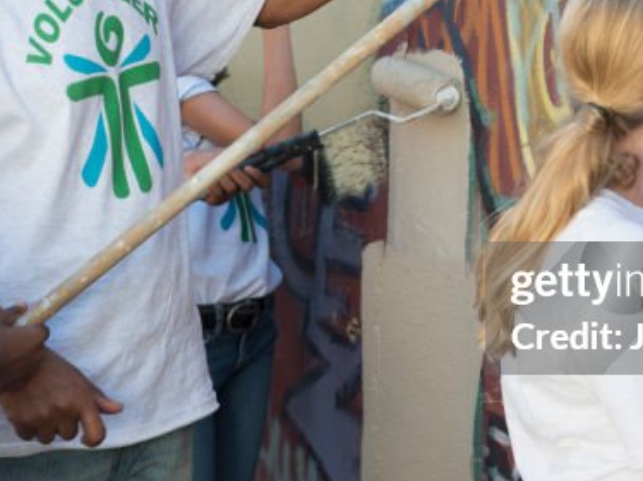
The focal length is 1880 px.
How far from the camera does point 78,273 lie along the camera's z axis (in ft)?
8.54

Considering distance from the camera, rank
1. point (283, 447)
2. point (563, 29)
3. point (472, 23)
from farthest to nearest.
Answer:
point (283, 447)
point (472, 23)
point (563, 29)

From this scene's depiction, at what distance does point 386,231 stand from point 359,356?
285mm

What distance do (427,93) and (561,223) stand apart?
1206 millimetres

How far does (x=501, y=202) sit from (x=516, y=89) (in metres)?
0.20

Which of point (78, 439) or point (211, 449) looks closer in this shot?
point (78, 439)

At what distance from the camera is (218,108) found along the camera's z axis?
359cm

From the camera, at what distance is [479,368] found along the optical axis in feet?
11.0

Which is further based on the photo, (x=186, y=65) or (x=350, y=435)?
(x=350, y=435)

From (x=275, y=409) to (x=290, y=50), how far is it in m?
0.85

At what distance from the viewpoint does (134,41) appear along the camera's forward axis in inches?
108

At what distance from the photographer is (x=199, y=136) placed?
367 cm

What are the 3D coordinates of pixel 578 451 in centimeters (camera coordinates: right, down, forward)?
(29, 24, 218)

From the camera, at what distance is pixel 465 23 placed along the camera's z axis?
3359 mm

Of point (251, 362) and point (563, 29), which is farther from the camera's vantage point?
point (251, 362)

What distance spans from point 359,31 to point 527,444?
1629mm

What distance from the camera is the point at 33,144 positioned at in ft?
8.61

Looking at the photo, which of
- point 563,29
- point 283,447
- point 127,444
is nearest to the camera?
point 563,29

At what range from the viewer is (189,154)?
3.63 metres

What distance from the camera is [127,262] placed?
108 inches

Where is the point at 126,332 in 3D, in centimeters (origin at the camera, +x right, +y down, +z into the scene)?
(-28, 13, 273)

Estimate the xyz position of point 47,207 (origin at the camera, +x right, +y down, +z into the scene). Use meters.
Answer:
(-0.38, -0.05, 2.64)

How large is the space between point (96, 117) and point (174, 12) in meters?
0.35
